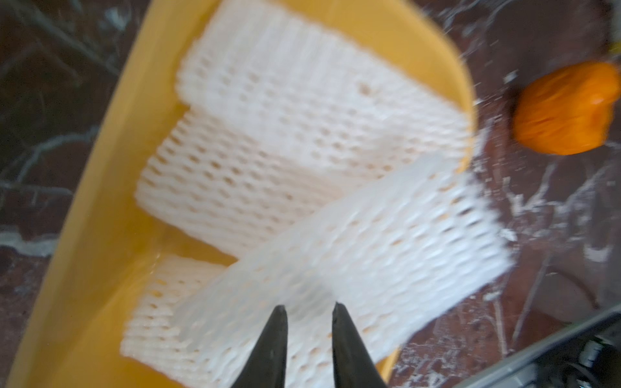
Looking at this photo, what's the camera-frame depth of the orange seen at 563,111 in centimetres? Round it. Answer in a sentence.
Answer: The camera is 19 centimeters from the orange seen at 563,111.
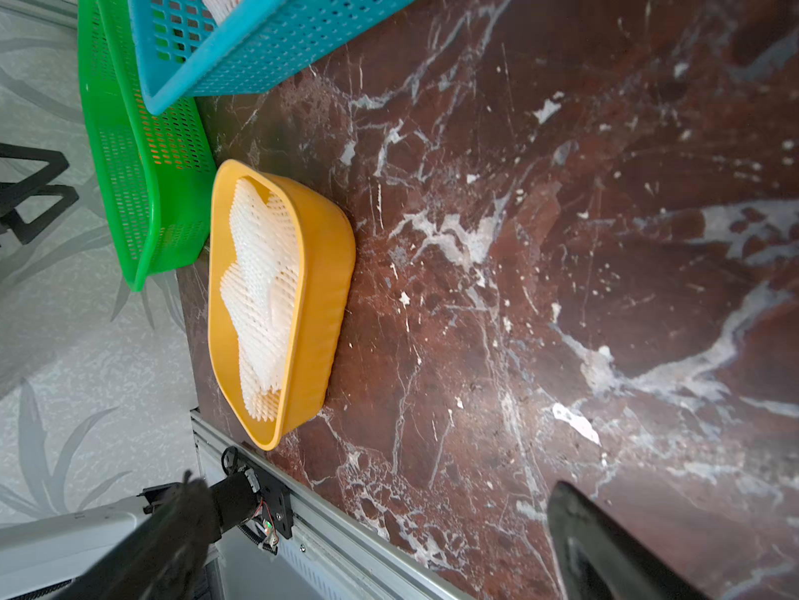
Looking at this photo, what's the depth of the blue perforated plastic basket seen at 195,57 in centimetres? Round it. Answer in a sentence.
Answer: The camera is 22 centimeters from the blue perforated plastic basket seen at 195,57.
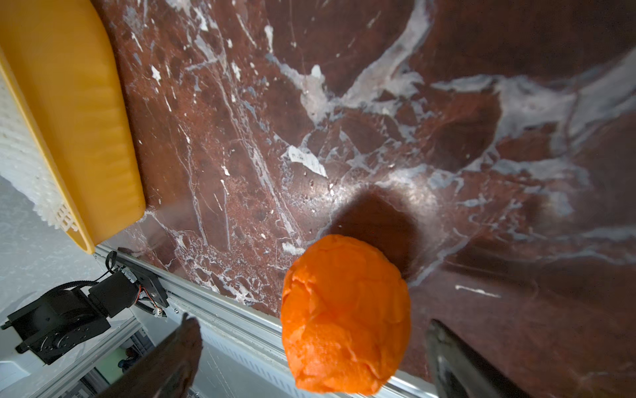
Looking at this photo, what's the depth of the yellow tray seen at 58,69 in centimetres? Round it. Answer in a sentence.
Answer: The camera is 15 centimeters from the yellow tray seen at 58,69.
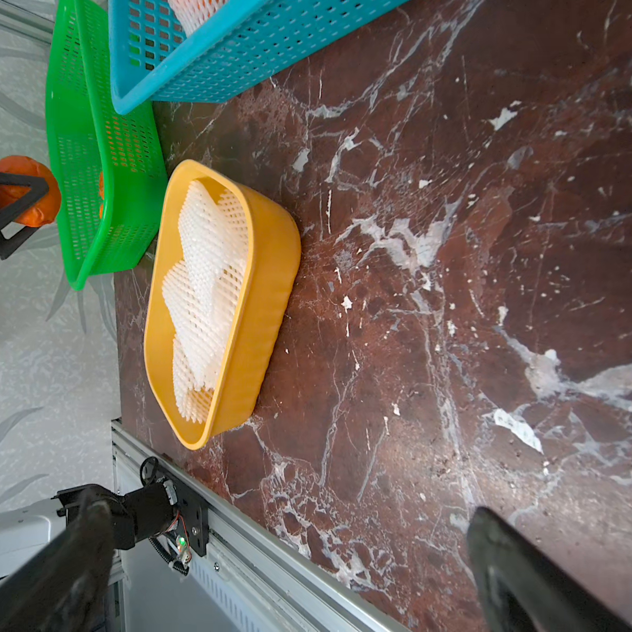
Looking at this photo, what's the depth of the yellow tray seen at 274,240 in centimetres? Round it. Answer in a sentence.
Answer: The camera is 28 centimeters from the yellow tray seen at 274,240.
